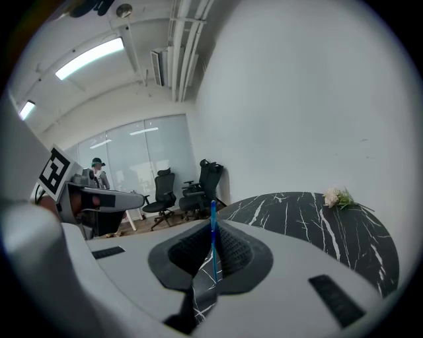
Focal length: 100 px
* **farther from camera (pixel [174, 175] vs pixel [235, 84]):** Pixel [174, 175].
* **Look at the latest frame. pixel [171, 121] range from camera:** 2.33 m.
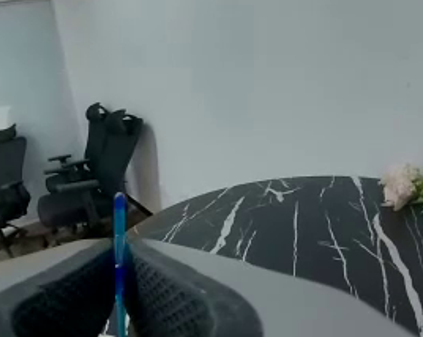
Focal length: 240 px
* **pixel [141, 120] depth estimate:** 1.48 m.
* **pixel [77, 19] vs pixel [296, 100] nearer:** Pixel [296, 100].
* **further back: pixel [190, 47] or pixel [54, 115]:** Pixel [54, 115].
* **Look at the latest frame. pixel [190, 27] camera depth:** 0.95 m.
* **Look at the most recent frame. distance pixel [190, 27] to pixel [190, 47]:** 0.09 m.
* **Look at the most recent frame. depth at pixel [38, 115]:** 1.91 m.
